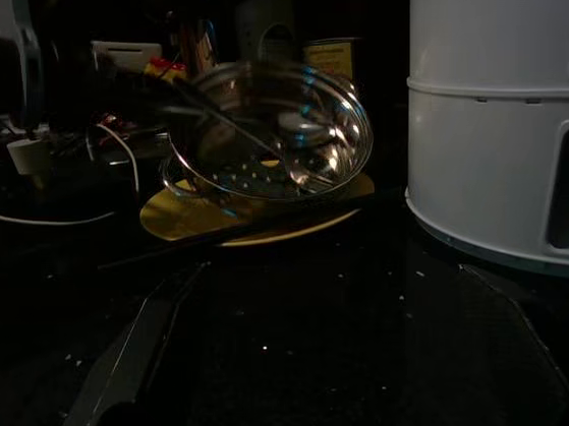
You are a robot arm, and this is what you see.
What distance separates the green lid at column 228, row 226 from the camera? I can't see the green lid here.
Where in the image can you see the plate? column 240, row 217
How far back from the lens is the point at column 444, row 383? Maybe 0.186 m.
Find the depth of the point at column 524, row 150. 0.230 m from the camera.
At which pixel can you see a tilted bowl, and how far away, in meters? column 270, row 133, 0.380 m
